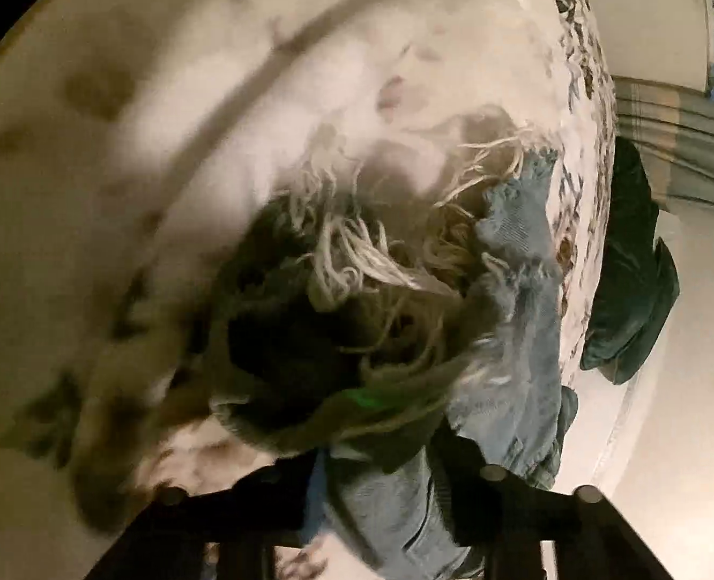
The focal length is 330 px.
**distance from camera to the floral blanket near <321, 68>?**
I'd estimate 121 millimetres.

**Report the depth value at the dark green garment near <630, 270>.**
It's roughly 883 millimetres from the lens.

**Q: distance between point <564, 97> and point <281, 148>?**
~414 millimetres

